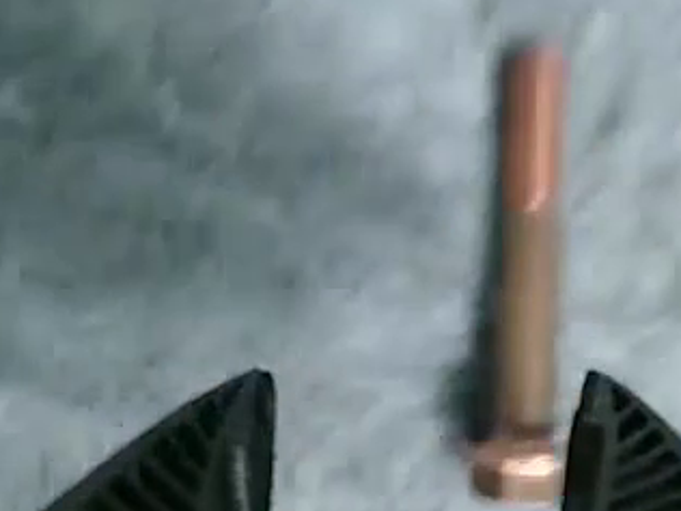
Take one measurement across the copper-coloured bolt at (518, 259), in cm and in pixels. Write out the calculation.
True span: about 7.2 cm
Edges: (515, 501), (521, 52)
Apparent span = sqrt((521 - 515)^2 + (501 - 52)^2) = 449 px
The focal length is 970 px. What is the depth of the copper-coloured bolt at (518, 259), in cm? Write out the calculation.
Distance = focal length * true span / apparent span = 970 * 7.2 / 449 = 15.6 cm
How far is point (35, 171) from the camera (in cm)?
15.5
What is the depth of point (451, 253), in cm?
16.2
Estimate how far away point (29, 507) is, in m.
0.151
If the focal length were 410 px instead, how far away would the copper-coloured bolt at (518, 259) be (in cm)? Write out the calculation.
Distance = focal length * true span / apparent span = 410 * 7.2 / 449 = 6.6 cm
